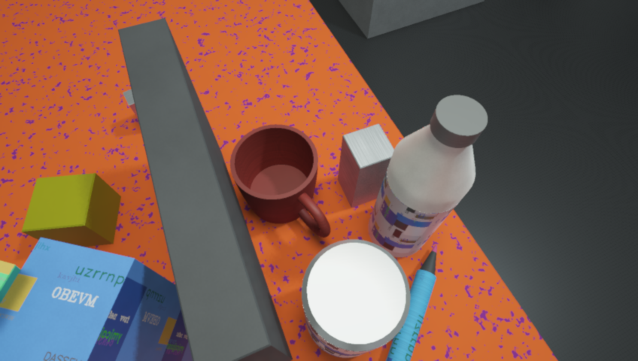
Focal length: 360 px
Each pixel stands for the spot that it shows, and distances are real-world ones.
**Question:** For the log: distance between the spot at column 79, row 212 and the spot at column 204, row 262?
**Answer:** About 22 cm.

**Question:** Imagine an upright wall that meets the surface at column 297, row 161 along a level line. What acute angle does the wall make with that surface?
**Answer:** About 6 deg.

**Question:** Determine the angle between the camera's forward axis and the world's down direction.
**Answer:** About 28 deg.

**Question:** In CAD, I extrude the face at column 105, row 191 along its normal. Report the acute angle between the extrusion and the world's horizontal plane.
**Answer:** About 0 deg.

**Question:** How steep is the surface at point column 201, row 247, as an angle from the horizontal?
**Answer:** About 0 deg.

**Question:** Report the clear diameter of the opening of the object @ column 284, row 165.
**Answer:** About 7 cm.

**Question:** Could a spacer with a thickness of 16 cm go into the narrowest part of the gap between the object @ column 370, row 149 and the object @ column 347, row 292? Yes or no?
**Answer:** No.

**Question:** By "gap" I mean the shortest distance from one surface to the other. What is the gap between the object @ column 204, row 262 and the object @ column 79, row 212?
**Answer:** About 8 cm.

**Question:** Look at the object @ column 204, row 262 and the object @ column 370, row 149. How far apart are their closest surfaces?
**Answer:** About 11 cm.

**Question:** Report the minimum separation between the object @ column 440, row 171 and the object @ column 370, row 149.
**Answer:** About 1 cm.

